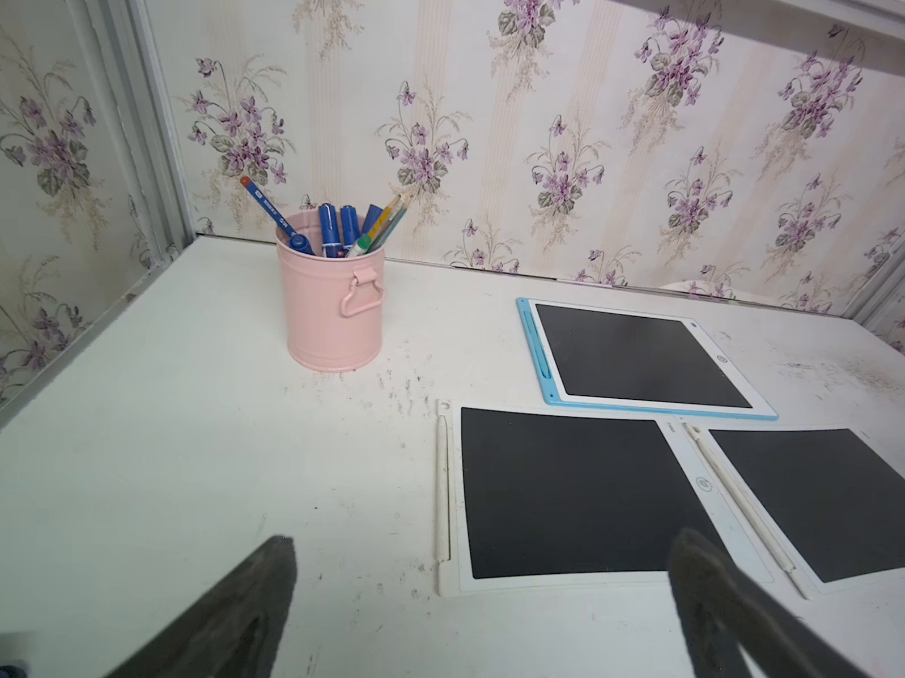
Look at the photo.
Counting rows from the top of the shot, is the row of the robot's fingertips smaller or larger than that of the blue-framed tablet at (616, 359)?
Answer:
larger
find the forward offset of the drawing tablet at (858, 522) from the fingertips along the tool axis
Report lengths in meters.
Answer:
0.173m
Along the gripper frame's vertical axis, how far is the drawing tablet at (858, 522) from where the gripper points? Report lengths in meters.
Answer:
down: 0.210m
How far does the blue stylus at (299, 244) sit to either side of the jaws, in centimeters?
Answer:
left: 14.7cm
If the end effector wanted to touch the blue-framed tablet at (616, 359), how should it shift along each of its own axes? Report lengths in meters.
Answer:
right: 0.163m, then down: 0.148m, then forward: 0.340m
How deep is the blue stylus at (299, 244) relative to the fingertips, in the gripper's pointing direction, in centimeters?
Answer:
24.0cm
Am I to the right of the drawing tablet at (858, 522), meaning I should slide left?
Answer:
no
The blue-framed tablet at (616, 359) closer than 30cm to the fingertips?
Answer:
no
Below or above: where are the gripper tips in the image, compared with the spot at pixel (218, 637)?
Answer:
above
